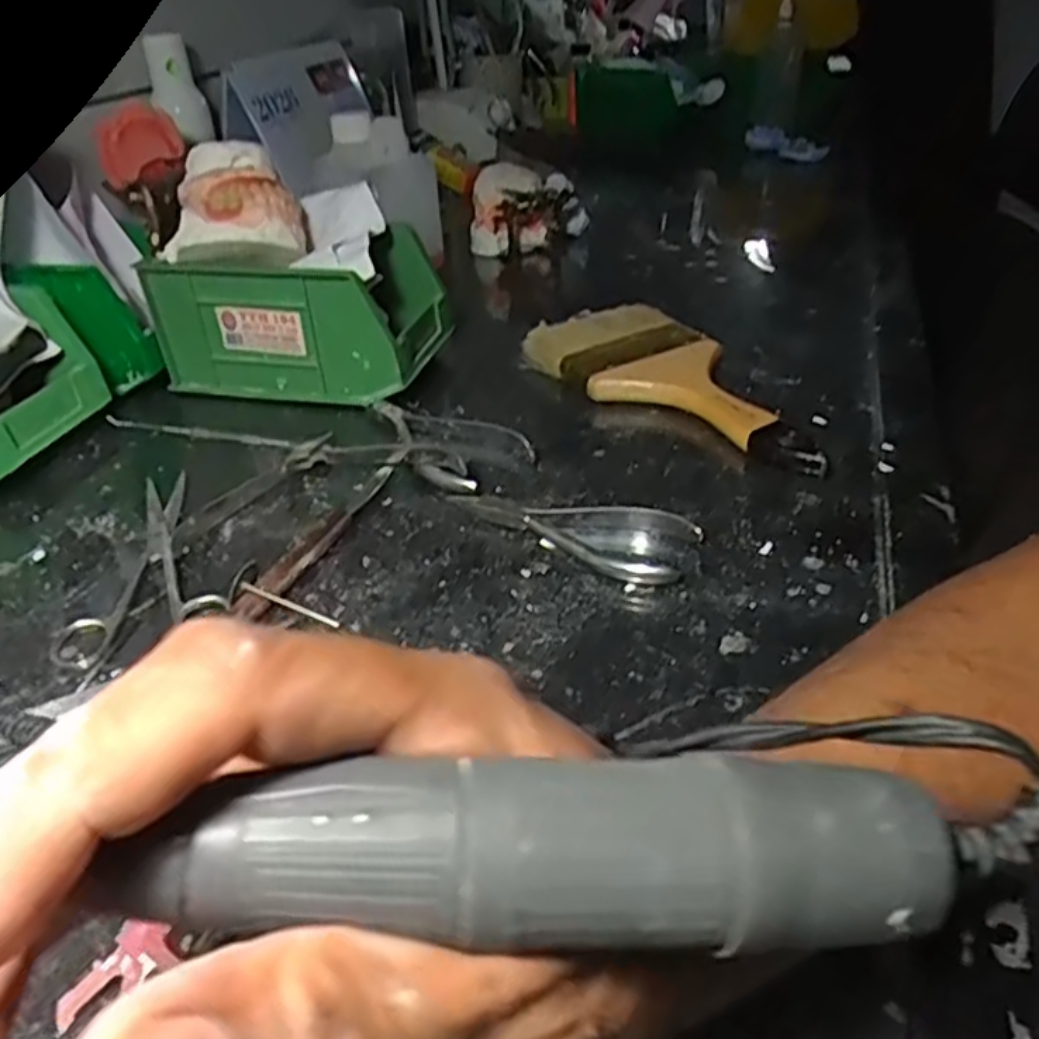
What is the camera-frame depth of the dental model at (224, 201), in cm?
51.2
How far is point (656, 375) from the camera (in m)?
0.495
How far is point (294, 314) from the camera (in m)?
0.512
